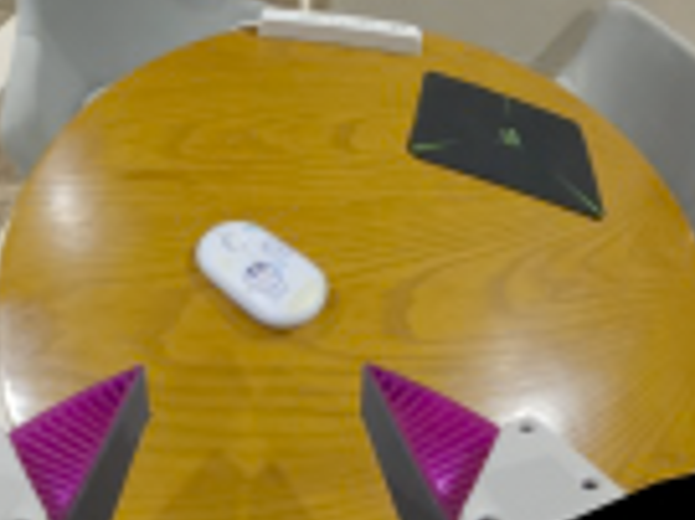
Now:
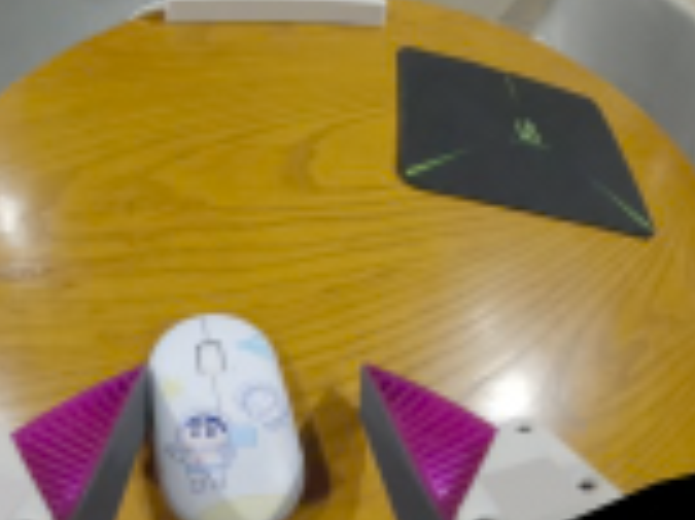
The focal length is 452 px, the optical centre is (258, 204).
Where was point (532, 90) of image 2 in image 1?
[525, 110]
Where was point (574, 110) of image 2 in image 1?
[556, 127]
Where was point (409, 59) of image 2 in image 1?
[432, 79]
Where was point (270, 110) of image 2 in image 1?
[328, 103]
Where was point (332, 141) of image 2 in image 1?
[366, 125]
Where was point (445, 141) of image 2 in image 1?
[444, 134]
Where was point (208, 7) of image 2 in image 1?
[290, 29]
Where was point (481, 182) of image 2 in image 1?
[464, 161]
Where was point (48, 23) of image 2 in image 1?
[147, 23]
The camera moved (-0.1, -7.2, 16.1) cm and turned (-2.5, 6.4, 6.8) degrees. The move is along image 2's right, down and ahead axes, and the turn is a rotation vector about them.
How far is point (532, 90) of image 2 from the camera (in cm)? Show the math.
In image 1: (525, 110)
Lens distortion: too large to triangulate
Estimated depth ~ 38.9 cm
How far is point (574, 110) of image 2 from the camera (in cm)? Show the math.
In image 1: (556, 127)
Lens distortion: too large to triangulate
Estimated depth ~ 37.2 cm
